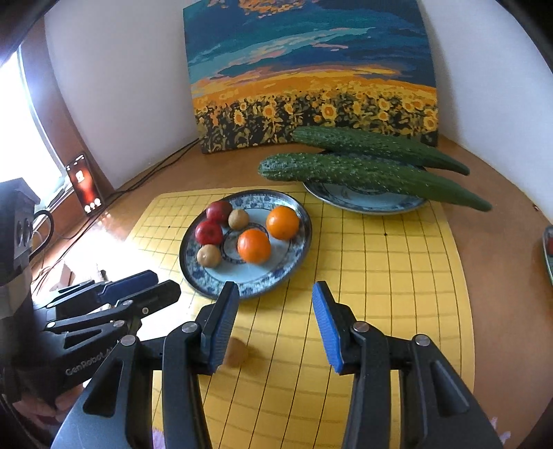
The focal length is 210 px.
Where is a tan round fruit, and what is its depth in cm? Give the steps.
Location: (208, 256)
Endpoints: (196, 255), (221, 255)
Size in the image = 221 − 196 = 25 px
Actual size ≈ 2.5 cm
Depth = focal length × actual size / size in the image = 210 × 2.5 / 25 = 21.0 cm
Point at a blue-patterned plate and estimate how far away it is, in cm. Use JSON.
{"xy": [254, 279], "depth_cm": 19.7}
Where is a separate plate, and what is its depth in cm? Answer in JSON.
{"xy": [367, 201], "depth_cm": 22.6}
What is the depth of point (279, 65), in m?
0.30
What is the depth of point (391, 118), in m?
0.30
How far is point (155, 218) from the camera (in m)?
0.31
